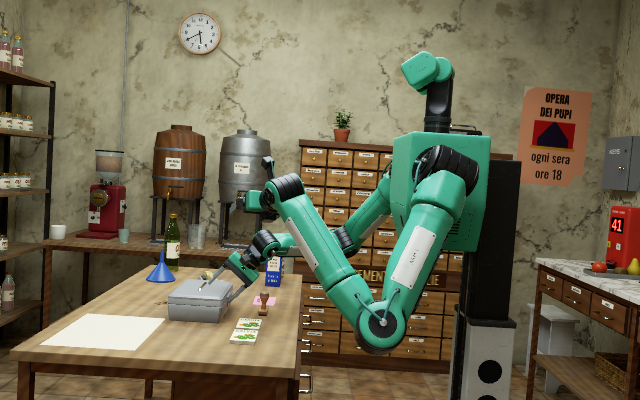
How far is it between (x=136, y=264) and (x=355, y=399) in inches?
73.50

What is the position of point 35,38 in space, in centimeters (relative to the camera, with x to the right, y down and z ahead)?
(-202.5, -114.9, 395.4)

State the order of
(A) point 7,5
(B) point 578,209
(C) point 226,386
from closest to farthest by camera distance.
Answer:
(C) point 226,386 < (A) point 7,5 < (B) point 578,209

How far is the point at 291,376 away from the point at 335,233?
2.369 ft

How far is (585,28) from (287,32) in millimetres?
2150

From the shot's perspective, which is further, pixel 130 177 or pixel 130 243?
pixel 130 177

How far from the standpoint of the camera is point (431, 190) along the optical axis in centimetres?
122.5

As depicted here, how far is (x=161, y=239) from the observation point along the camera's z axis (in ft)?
12.062

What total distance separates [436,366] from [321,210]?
134.1 cm

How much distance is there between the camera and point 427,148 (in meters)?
1.384

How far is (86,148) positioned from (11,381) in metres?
1.629

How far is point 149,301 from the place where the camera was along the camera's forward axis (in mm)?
1903

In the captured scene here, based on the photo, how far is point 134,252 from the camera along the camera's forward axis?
342.1 cm

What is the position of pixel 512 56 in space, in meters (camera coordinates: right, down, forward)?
(1.391, -1.037, 4.015)

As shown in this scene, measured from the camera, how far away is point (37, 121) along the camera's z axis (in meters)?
3.988

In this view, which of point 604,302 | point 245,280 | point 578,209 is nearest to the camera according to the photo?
point 245,280

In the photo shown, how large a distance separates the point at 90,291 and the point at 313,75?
7.423 feet

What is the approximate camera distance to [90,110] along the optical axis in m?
3.989

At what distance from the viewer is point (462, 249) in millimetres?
1445

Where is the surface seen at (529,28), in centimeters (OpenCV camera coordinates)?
(151.0, -123.6, 400.5)

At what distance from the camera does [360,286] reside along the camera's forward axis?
3.760 ft

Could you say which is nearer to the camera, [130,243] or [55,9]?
[130,243]

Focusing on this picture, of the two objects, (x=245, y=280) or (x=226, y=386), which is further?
(x=245, y=280)
